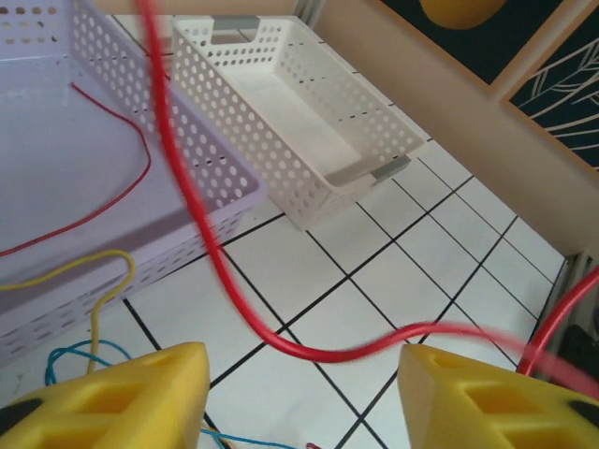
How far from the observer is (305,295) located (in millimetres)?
367

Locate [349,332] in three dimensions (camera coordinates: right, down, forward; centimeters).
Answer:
(5.0, 10.3, 36.0)

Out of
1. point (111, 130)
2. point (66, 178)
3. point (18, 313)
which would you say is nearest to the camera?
point (18, 313)

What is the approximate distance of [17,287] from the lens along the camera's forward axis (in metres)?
0.268

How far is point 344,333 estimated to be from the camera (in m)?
0.357

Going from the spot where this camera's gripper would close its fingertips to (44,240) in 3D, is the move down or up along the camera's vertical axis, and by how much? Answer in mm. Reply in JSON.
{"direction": "up", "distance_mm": 23}

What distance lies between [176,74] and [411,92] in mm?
476

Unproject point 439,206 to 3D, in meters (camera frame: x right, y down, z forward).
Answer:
(0.213, -0.031, 0.554)

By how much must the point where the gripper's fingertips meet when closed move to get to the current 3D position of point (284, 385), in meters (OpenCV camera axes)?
(-0.012, 0.097, 0.211)

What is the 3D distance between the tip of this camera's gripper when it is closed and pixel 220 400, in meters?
0.218

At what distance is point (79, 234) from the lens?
312mm

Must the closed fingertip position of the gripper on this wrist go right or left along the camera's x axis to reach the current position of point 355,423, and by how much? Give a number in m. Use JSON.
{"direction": "right", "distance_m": 0.047}

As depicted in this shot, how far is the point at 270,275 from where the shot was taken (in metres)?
0.365

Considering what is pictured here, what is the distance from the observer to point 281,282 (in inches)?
14.33

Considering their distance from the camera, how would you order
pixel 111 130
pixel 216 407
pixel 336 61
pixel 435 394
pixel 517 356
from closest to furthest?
pixel 435 394 < pixel 216 407 < pixel 111 130 < pixel 517 356 < pixel 336 61

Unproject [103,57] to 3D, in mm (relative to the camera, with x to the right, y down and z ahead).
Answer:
(-210, -183, 397)

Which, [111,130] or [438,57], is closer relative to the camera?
[111,130]

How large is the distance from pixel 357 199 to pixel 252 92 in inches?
8.87

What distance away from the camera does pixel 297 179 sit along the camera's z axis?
1.244 ft

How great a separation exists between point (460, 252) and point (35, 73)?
558 millimetres

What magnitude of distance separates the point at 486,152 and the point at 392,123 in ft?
0.953

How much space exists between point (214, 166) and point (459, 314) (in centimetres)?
32.3

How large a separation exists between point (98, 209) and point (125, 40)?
0.572 feet

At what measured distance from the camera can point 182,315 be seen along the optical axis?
307 millimetres

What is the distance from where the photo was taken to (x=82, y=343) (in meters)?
0.266

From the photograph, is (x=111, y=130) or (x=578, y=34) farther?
(x=578, y=34)

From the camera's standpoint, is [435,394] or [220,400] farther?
[220,400]
